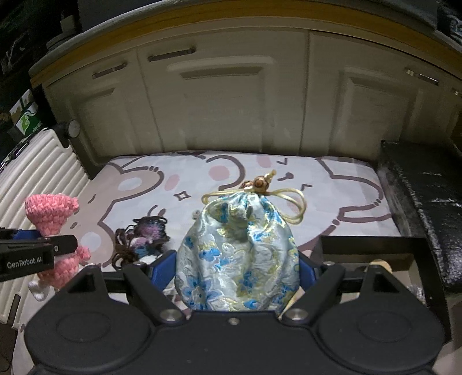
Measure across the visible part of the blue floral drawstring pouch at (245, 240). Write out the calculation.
True size ≈ 7.0 cm
Endpoints: (184, 236), (296, 244)
Size in the image = √((296 − 184)² + (244 − 236)²) = 112 px
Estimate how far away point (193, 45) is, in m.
0.333
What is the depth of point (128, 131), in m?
0.504
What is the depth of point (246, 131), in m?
0.472
